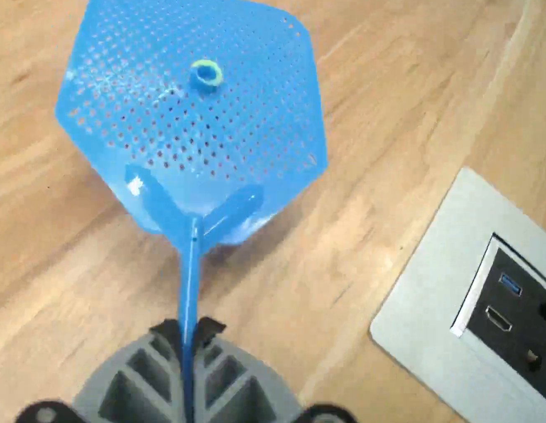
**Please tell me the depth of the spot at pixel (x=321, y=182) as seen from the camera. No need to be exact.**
~20 cm

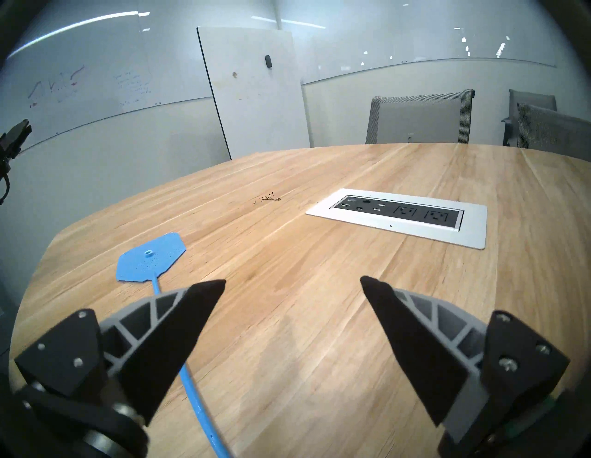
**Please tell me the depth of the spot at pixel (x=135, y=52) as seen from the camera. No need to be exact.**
~160 cm

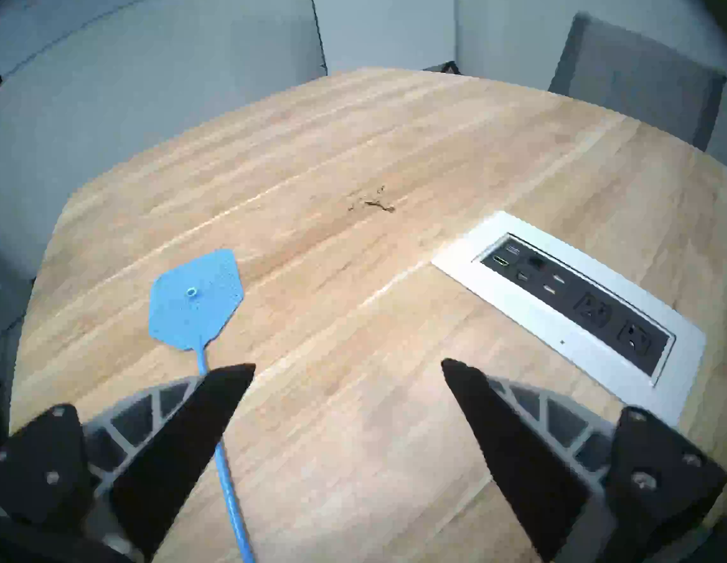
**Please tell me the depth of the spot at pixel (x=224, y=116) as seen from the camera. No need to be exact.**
~76 cm

